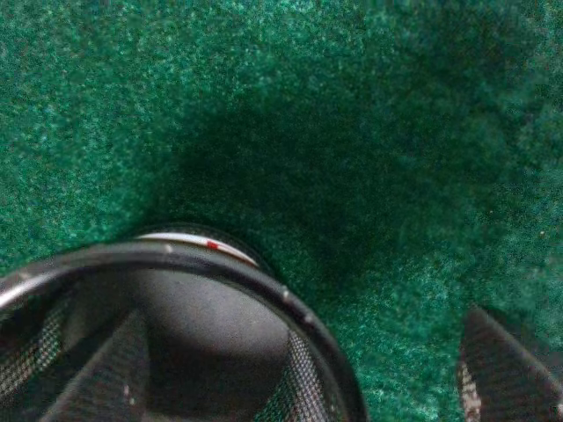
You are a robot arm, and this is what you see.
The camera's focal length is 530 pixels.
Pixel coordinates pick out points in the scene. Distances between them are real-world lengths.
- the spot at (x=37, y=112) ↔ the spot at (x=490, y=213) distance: 0.170 meters.
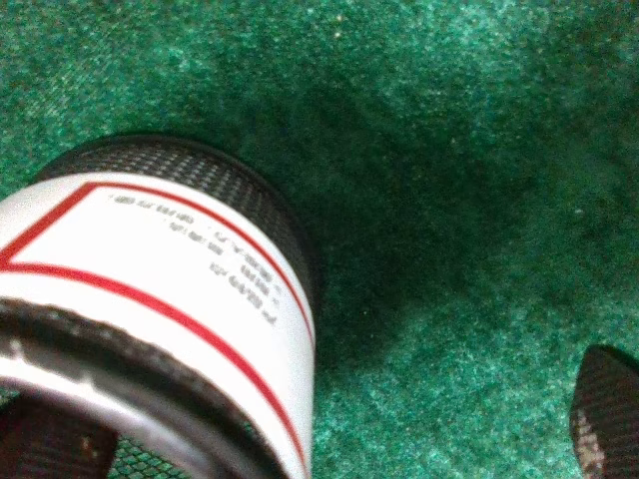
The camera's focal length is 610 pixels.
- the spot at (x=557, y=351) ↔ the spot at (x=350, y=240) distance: 0.068 meters.
